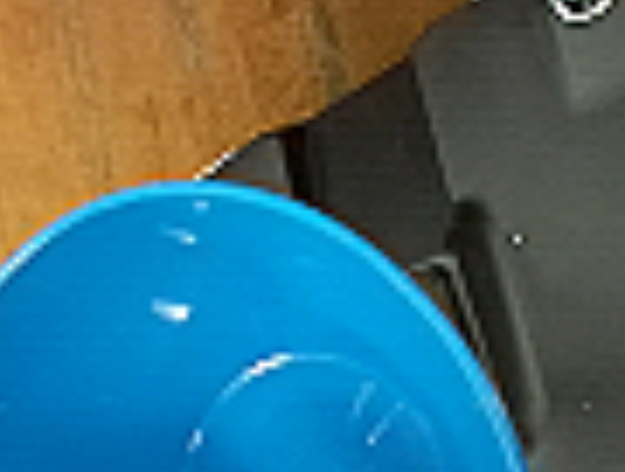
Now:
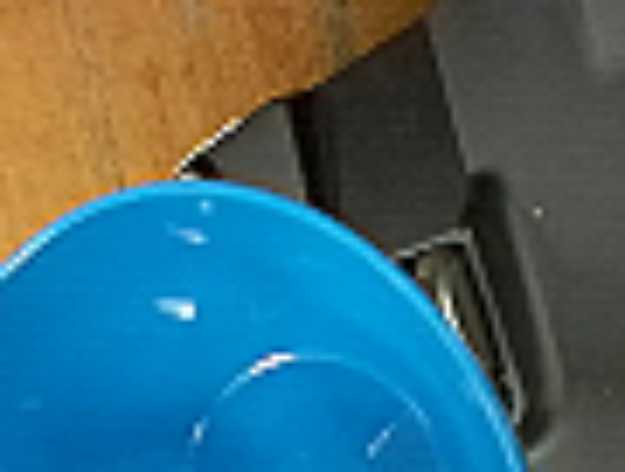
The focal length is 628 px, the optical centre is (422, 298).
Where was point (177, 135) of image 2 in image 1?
[172, 169]
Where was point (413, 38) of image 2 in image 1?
[402, 73]
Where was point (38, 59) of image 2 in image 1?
[39, 96]
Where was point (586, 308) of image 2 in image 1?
[566, 330]
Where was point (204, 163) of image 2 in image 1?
hidden
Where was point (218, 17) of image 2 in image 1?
[217, 57]
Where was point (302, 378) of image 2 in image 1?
moved
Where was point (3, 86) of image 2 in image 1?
[4, 122]
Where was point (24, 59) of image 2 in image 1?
[26, 96]
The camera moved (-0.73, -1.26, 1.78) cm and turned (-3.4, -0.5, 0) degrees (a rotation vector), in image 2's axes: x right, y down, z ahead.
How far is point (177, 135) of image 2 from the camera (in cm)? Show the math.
In image 1: (172, 169)
Lens distortion: small
Corrected for the turn = (172, 169) rotated by (3.4, 0.5, 0) degrees = (175, 130)
Parallax in y = 130 - 135 = -5 px, too small to triangulate
Depth ≈ 115.6 cm
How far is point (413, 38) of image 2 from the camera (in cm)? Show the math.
In image 1: (402, 73)
Lens distortion: small
Corrected for the turn = (402, 73) rotated by (3.4, 0.5, 0) degrees = (407, 30)
Parallax in y = 30 - 38 = -8 px, too small to triangulate
Depth ≈ 63.3 cm
